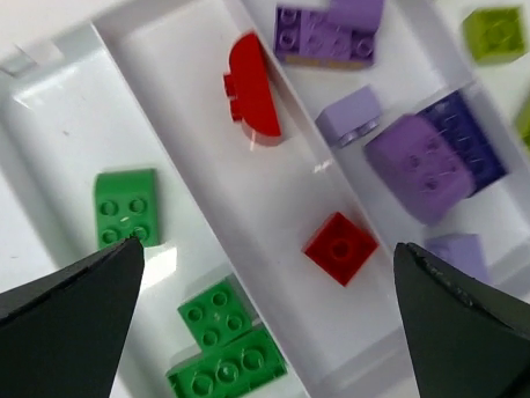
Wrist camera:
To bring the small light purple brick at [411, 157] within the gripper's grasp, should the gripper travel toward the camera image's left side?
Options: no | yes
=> no
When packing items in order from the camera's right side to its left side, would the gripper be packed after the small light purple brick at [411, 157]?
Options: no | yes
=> yes
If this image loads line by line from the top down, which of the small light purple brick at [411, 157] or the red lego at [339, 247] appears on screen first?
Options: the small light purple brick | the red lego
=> the small light purple brick
